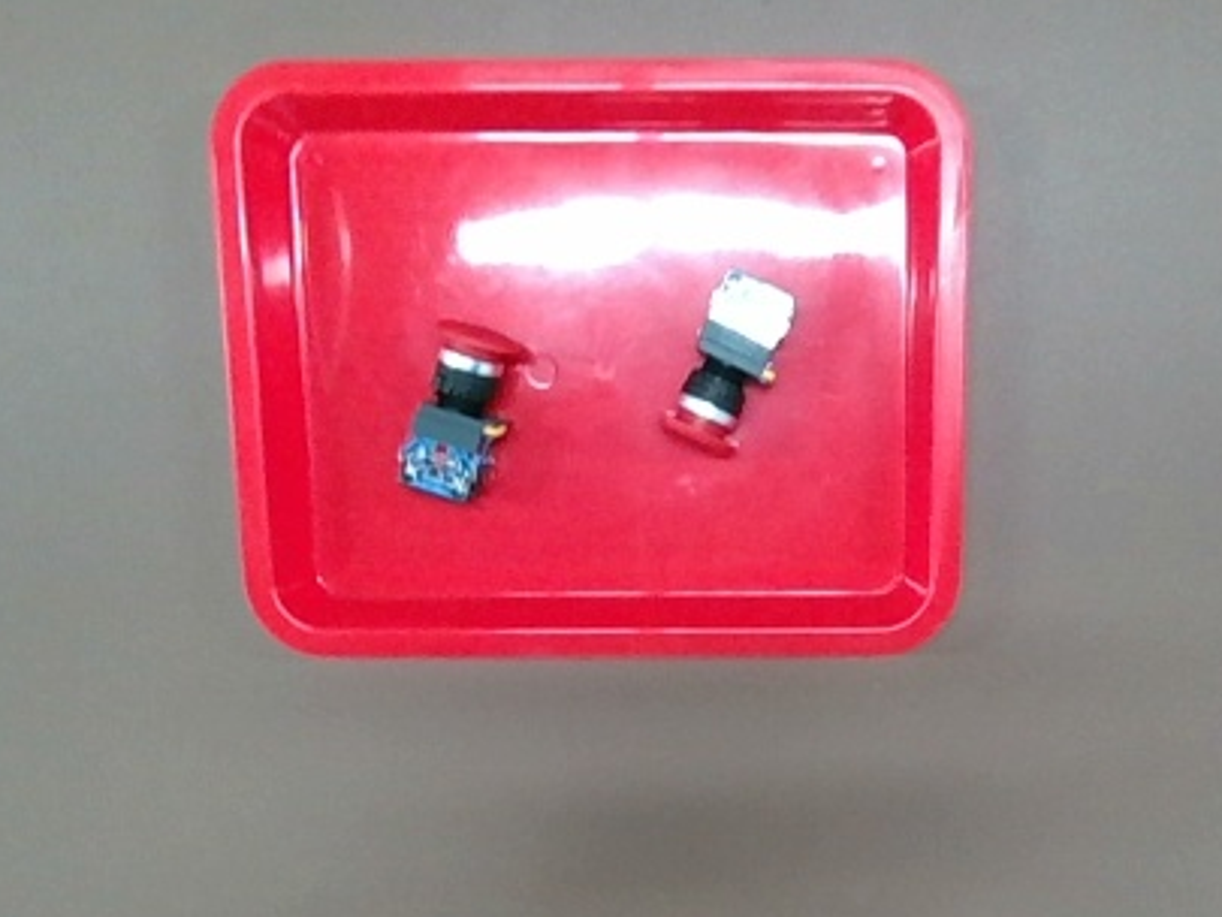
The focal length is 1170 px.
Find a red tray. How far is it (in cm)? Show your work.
Pixel: (598, 85)
Edge pixels: (227, 358), (967, 358)
Span in pixels = 967 - 227 = 740 px
Physical span ≈ 33.1 cm
Depth = focal length · physical span / span in pixels = 1170 · 33.1 / 740 = 52.3 cm
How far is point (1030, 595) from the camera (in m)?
0.571
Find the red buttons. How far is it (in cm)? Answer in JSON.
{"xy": [457, 423], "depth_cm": 52.4}
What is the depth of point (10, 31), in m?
0.521
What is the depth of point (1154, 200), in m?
0.540
